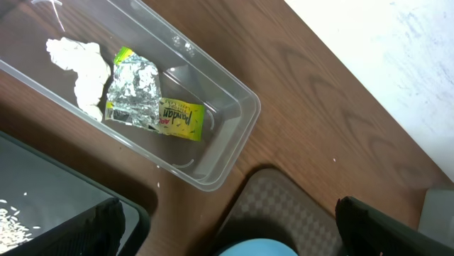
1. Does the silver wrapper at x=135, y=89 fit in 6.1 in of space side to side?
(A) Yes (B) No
(A)
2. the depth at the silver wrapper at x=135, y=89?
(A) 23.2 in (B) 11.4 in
(B)
